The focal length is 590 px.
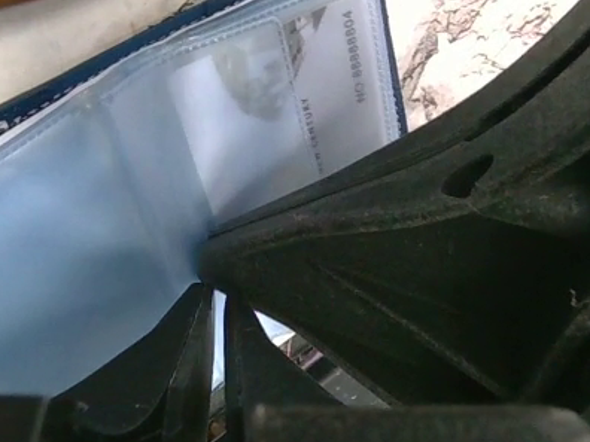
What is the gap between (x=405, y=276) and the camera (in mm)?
120

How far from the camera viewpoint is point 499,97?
107 millimetres

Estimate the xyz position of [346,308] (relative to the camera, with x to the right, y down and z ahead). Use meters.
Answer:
(0.011, 0.020, 0.132)

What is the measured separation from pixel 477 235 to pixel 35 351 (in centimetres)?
9.4

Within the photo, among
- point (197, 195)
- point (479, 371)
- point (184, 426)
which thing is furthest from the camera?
point (197, 195)

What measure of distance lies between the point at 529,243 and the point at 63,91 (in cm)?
9.5

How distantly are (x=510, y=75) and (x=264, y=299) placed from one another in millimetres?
73

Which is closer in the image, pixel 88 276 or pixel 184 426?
pixel 184 426

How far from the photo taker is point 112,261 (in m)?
0.128

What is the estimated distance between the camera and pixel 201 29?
0.135 metres

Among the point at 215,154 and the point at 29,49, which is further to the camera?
the point at 215,154

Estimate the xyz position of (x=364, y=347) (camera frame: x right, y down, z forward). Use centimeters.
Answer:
(1.6, 2.9, 13.7)

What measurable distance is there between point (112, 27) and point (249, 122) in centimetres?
3.9

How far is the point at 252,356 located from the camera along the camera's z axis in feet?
0.321

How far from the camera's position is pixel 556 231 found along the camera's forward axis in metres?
0.089

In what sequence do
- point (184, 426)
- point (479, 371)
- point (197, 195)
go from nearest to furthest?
1. point (184, 426)
2. point (479, 371)
3. point (197, 195)

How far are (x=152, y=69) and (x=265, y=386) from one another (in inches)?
3.08

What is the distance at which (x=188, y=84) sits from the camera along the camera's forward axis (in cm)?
13.4

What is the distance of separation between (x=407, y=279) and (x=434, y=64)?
10.7 centimetres

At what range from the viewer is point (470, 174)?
0.096 m

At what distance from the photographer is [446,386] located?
0.421 feet

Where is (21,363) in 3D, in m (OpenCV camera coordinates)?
(-0.059, 0.031, 0.120)
